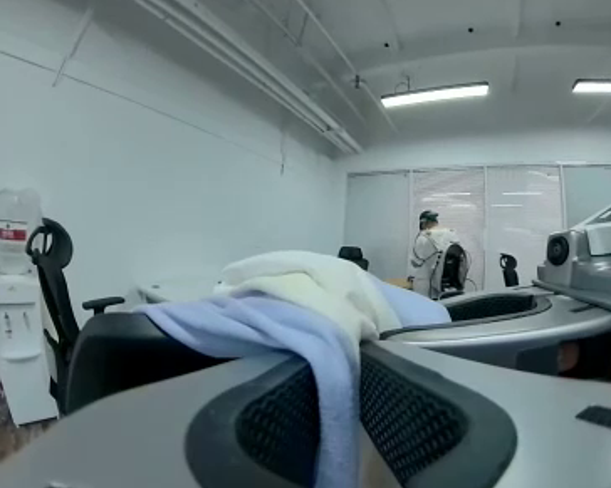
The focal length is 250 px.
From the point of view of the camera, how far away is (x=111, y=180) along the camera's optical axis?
1.58 metres

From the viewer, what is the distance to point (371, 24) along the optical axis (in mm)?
2214

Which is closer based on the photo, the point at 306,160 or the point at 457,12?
the point at 457,12

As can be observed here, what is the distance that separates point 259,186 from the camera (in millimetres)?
2784

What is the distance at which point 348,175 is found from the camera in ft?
13.10

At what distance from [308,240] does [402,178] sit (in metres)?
1.67

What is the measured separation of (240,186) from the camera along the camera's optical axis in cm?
258.4

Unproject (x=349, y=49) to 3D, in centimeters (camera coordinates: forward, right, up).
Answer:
(268.5, 51.9, 251.2)

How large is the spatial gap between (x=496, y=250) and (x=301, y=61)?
362.6 cm

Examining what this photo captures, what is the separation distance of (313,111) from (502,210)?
2.77 meters

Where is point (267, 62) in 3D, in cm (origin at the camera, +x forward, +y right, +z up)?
(191.9, -37.3, 158.6)

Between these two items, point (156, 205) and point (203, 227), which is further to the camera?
point (203, 227)

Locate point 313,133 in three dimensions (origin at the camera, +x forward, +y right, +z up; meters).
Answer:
(3.574, 0.089, 1.658)

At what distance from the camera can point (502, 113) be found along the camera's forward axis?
2623mm

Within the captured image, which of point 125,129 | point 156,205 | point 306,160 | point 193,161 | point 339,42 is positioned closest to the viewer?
point 125,129

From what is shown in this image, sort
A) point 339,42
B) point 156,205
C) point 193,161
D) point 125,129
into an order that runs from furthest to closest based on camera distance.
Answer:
point 339,42
point 193,161
point 156,205
point 125,129

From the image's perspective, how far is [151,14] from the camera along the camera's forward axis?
1.49 metres

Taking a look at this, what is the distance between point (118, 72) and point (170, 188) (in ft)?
3.25

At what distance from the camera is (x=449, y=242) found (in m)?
2.04

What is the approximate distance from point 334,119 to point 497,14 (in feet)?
7.54

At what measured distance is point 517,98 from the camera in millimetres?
2475

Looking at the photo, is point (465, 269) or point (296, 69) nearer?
point (465, 269)

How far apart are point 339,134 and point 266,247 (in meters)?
1.81
